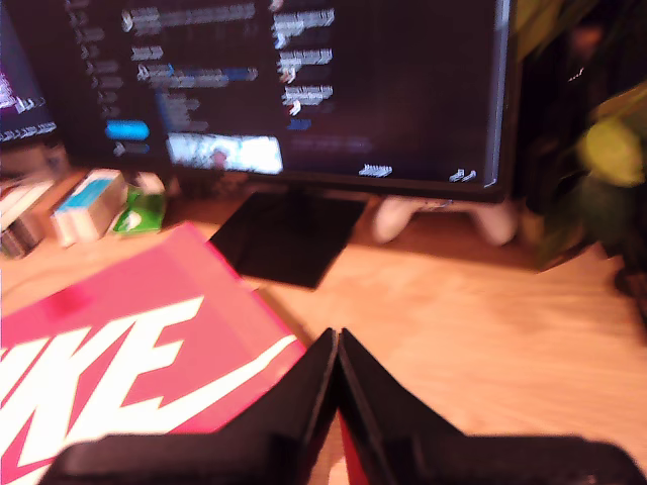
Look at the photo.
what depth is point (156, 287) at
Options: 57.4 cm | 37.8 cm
37.8 cm
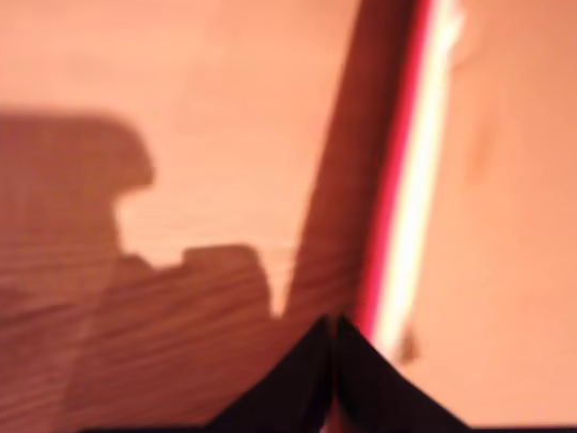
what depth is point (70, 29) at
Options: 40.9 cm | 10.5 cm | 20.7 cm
20.7 cm
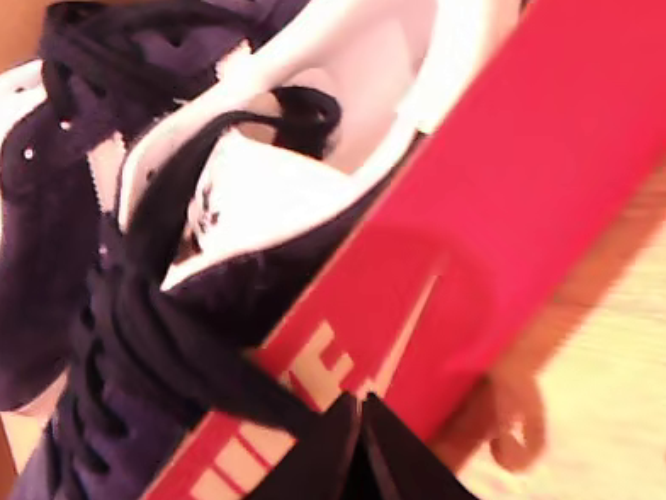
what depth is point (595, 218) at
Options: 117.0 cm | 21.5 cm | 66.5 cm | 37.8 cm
21.5 cm
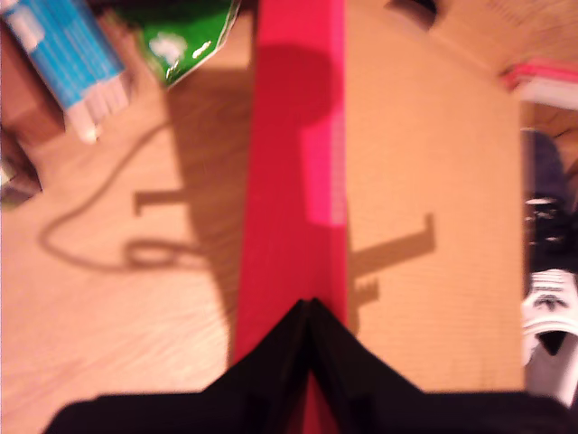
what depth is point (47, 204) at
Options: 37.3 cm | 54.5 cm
37.3 cm
